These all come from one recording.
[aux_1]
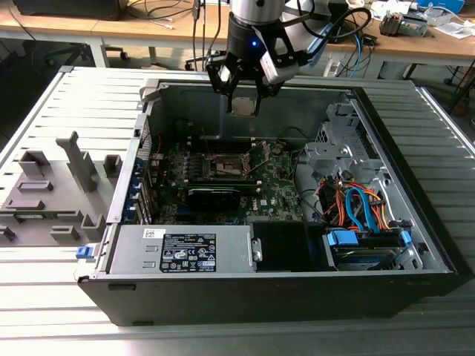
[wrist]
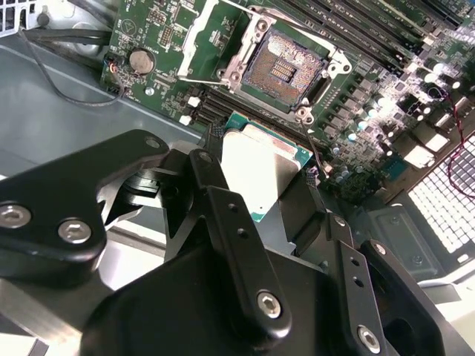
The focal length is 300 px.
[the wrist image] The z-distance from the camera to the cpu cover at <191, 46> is 24.9 cm.
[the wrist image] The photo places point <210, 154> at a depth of 12.3 cm.
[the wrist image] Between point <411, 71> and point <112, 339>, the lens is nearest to point <112, 339>.
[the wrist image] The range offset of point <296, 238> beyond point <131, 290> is 7.1 cm.
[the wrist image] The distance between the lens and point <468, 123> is 25.7 cm.
